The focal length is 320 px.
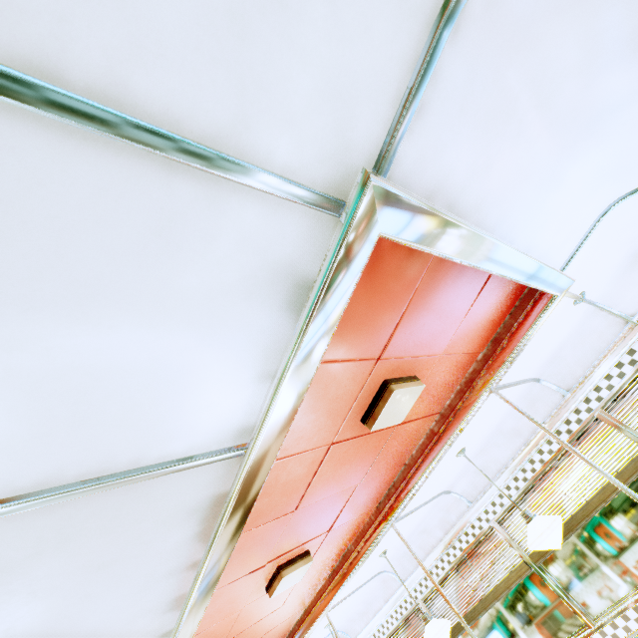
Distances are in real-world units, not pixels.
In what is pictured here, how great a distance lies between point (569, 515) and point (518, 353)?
268 centimetres

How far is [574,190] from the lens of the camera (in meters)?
1.70

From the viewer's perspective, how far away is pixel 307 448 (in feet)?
6.08

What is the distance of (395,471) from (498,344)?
1535 mm

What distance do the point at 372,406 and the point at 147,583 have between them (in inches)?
55.2

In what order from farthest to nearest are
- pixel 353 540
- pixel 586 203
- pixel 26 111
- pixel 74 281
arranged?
pixel 353 540 → pixel 586 203 → pixel 74 281 → pixel 26 111

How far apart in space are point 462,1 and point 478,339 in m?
2.07

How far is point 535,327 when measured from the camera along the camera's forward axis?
233cm

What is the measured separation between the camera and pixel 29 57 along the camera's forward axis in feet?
1.58

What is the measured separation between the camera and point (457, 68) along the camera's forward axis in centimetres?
90

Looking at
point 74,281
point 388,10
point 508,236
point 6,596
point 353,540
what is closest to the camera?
point 74,281

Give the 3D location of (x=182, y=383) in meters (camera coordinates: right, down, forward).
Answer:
(-0.41, 0.19, 0.97)

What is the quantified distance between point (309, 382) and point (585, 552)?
454 cm

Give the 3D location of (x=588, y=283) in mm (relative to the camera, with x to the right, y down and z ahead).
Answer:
(2386, -313, 2822)

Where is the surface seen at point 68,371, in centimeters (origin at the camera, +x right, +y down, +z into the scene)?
(-60, 12, 76)

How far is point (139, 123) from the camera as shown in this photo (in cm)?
57

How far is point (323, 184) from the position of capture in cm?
87

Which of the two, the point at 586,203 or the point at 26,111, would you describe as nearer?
the point at 26,111

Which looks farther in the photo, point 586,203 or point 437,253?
point 586,203

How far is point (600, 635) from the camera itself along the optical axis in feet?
11.2

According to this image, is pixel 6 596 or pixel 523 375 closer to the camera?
pixel 6 596

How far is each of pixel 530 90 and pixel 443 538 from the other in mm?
5461

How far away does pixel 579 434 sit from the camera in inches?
142
